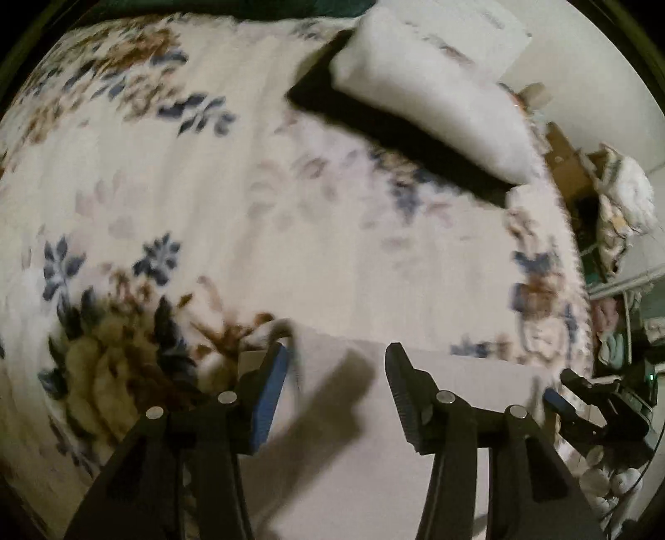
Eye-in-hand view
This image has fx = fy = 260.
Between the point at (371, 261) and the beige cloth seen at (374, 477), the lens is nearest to the beige cloth seen at (374, 477).
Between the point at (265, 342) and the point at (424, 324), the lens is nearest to the point at (265, 342).
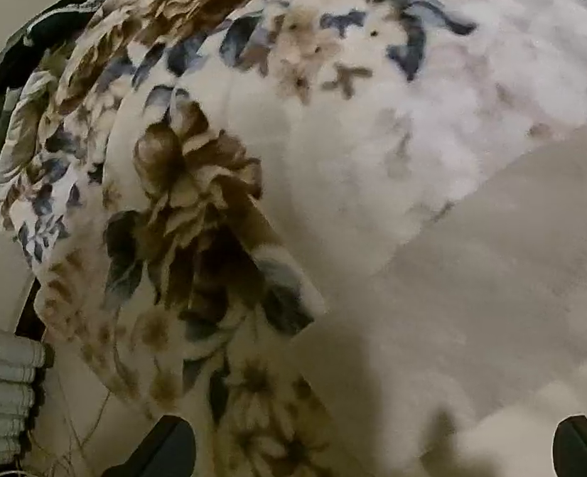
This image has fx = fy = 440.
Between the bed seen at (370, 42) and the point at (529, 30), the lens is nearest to the point at (529, 30).
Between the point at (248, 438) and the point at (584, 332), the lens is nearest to the point at (584, 332).
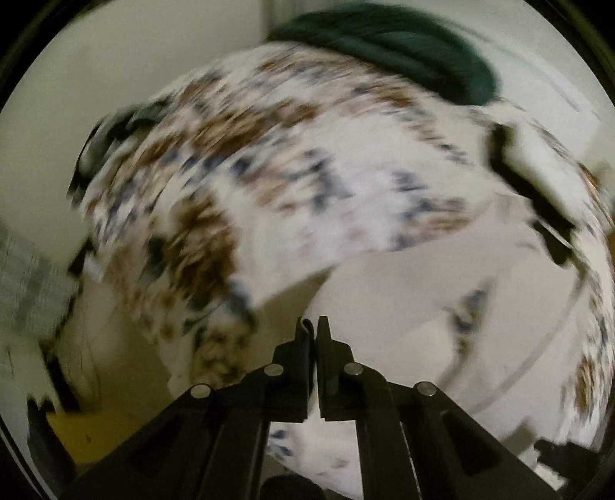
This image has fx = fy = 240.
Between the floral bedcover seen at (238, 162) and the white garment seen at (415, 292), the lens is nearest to the white garment.
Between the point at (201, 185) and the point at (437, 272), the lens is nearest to the point at (437, 272).
